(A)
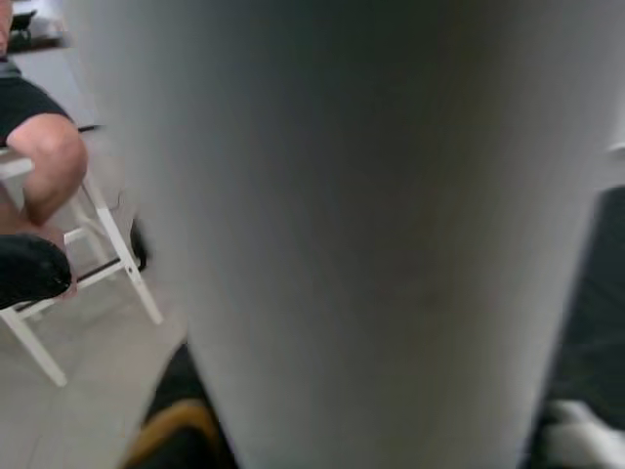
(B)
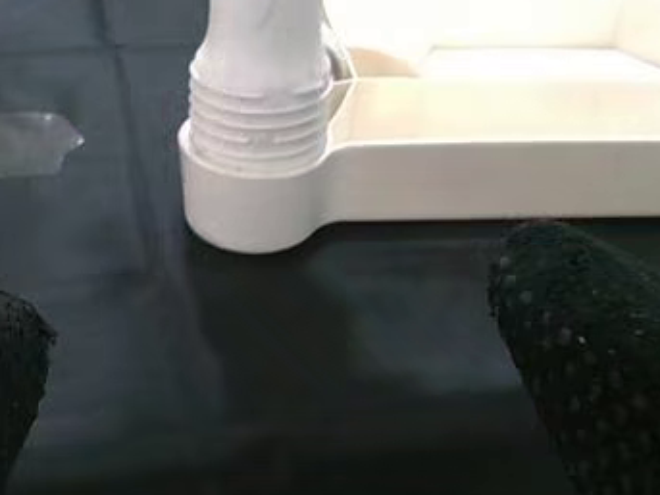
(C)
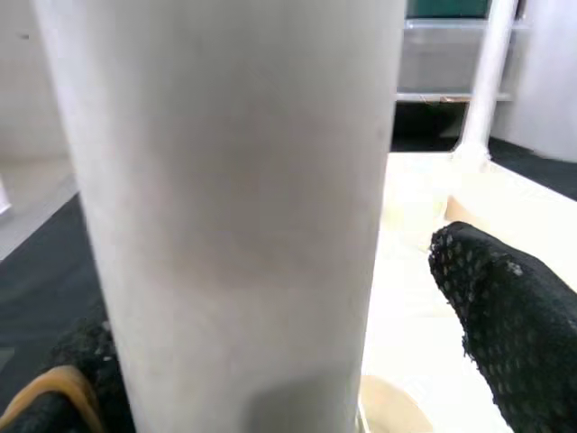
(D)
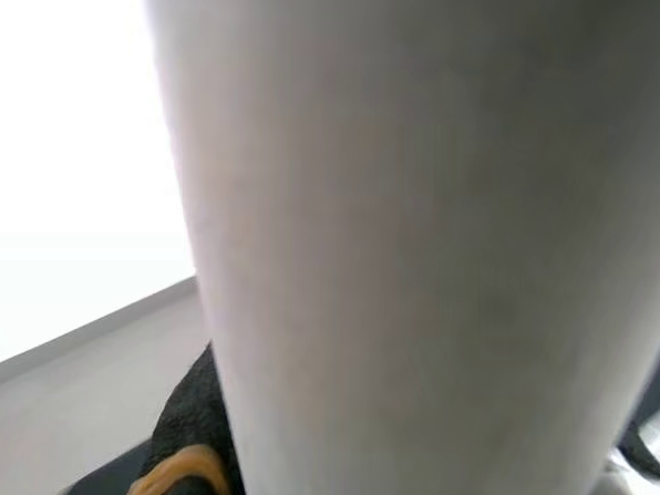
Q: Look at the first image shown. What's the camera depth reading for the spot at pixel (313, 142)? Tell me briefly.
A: It's about 48 mm away.
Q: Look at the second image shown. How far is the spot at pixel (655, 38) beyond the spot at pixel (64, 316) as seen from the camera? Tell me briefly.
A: 187 mm behind.
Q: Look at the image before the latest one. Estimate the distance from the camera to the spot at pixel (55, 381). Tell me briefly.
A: Maybe 58 mm.
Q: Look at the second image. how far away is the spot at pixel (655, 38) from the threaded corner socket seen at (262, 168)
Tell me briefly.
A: The distance is about 265 mm.
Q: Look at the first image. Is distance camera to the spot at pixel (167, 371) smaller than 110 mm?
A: Yes
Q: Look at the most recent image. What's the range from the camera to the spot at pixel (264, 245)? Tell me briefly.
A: Estimated at 53 mm.
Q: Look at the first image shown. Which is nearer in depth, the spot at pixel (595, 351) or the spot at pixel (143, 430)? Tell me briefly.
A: Pretty sure it's the spot at pixel (143, 430).
